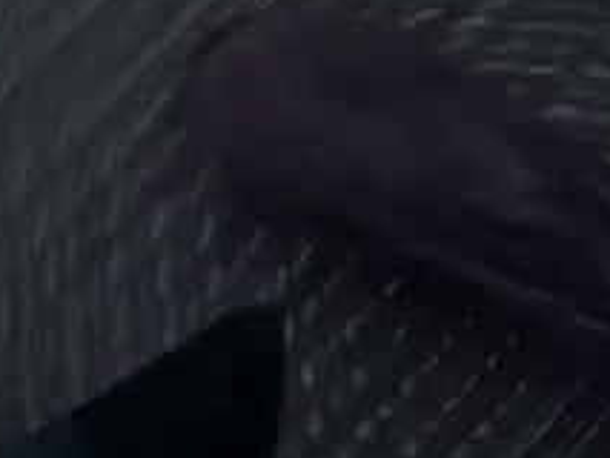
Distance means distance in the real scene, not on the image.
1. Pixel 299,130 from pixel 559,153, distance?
0.045 meters.
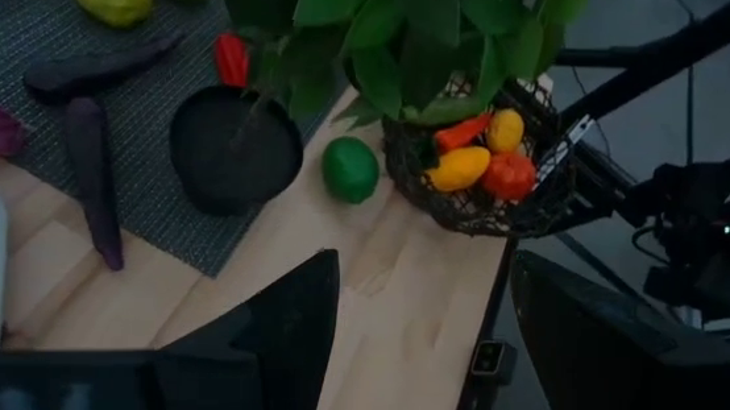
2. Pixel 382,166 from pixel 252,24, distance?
0.425 meters.
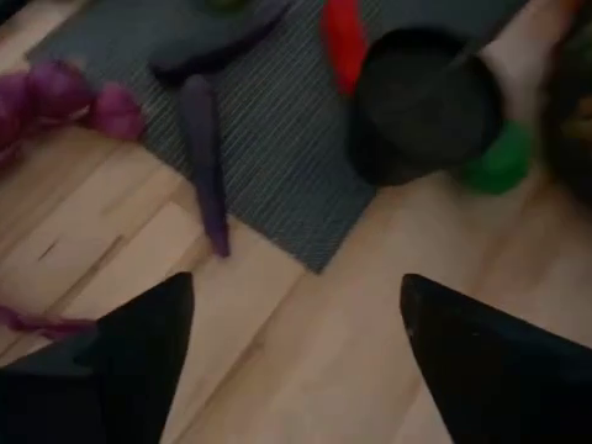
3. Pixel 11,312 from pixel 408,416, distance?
0.342 meters.
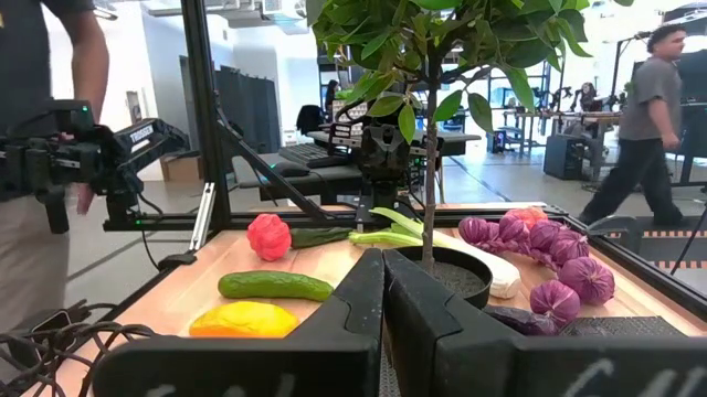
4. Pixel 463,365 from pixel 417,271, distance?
0.035 meters.
